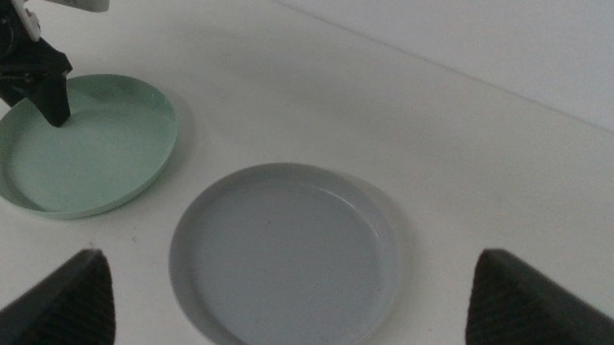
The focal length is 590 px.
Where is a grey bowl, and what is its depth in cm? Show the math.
Location: (286, 262)
Opposite edges: (178, 225), (395, 303)
Size in the image = √((395 − 178)² + (303 − 225)²) = 231 px
Physical size ≈ 18.8 cm
Distance = focal length × physical size ÷ size in the image = 590 × 18.8 ÷ 231 = 48.0 cm
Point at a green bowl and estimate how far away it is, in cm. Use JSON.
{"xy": [85, 145], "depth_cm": 58.9}
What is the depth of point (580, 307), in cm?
9.2
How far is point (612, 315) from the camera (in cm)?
45.6
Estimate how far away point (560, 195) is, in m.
0.534
